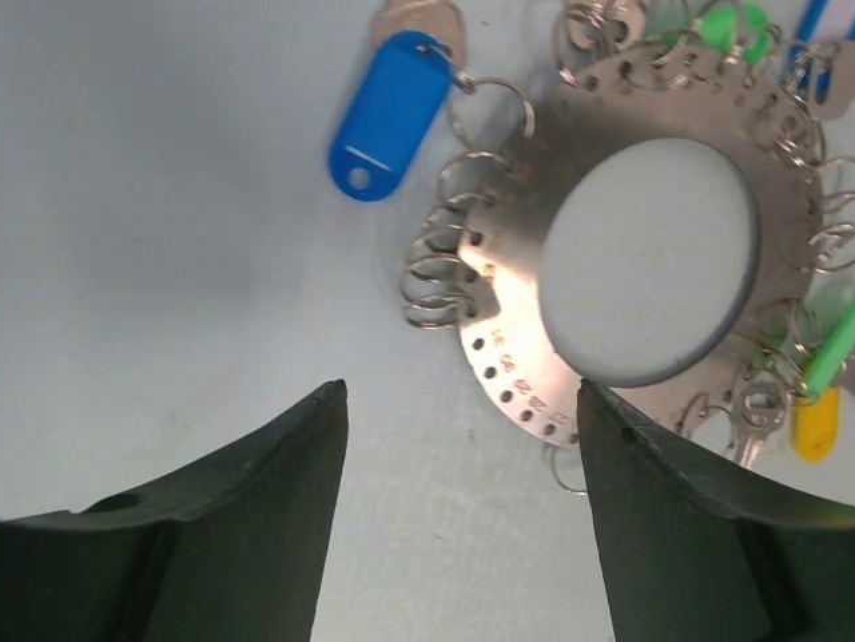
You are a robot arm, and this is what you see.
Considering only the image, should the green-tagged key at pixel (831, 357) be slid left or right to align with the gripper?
left
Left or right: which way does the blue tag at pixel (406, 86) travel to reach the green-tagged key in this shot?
right
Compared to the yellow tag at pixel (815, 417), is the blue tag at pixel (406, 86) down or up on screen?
up
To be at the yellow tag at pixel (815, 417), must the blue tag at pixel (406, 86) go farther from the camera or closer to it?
farther
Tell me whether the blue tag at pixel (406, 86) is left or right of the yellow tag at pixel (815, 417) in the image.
left
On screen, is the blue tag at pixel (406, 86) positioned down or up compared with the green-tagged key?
up
